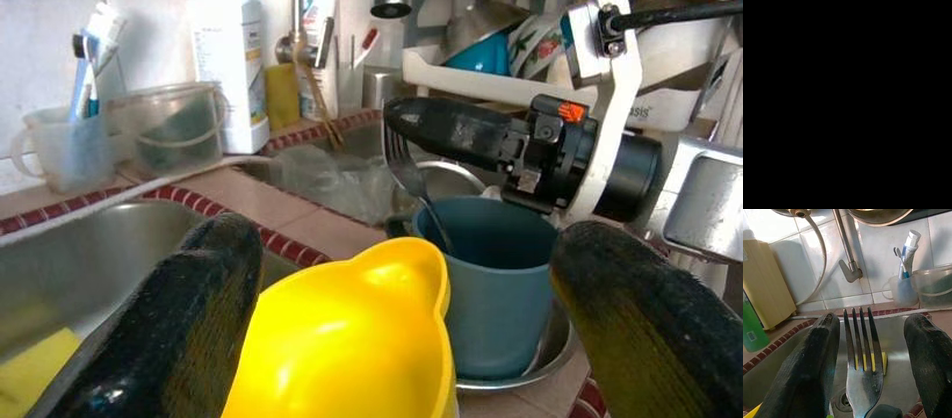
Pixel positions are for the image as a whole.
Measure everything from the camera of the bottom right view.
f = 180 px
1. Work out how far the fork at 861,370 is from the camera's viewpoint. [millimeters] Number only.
119
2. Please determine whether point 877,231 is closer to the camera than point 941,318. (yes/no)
no
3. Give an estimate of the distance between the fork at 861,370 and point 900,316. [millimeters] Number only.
351
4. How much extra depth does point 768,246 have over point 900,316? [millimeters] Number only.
170
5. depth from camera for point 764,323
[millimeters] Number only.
560
